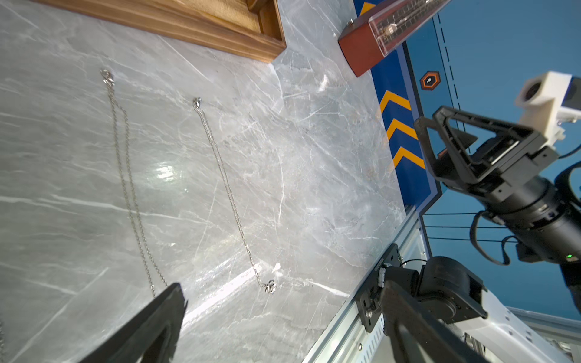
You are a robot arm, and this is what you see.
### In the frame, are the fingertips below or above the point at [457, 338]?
above

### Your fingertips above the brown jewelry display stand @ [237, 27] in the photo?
no

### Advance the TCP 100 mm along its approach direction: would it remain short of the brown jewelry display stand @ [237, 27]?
yes

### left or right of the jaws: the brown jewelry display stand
left

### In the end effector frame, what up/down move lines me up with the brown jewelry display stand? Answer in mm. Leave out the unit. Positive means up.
+125

